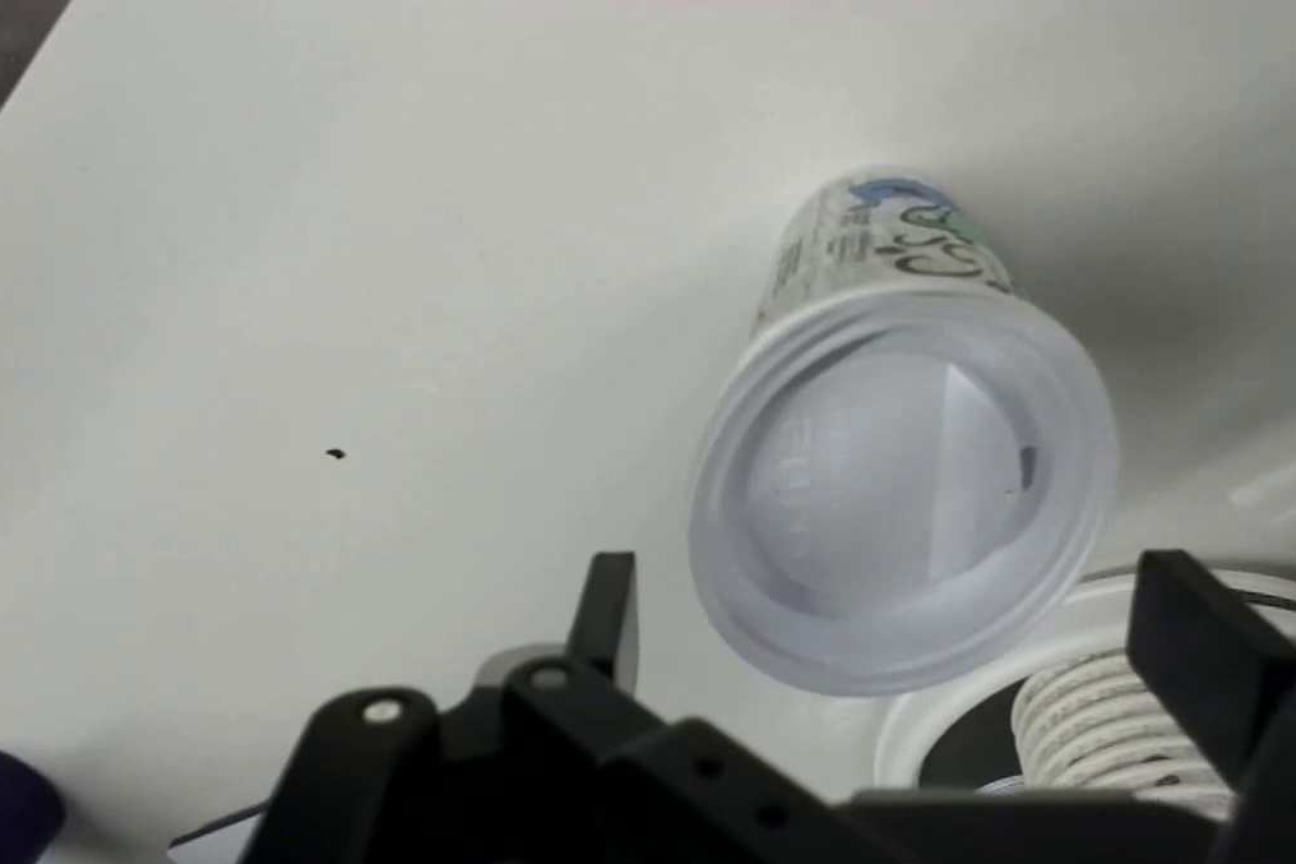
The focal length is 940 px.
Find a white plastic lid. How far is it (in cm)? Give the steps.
Location: (908, 463)
Endpoints: (694, 501), (1114, 482)
Apparent span = sqrt((1114 - 694)**2 + (501 - 482)**2) = 420 px
Physical span ~ 8.8 cm
Distance = focal length * physical span / apparent span = 940 * 8.8 / 420 = 19.7 cm
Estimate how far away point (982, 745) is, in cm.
40.5
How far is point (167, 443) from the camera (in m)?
0.371
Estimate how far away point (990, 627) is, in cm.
21.2
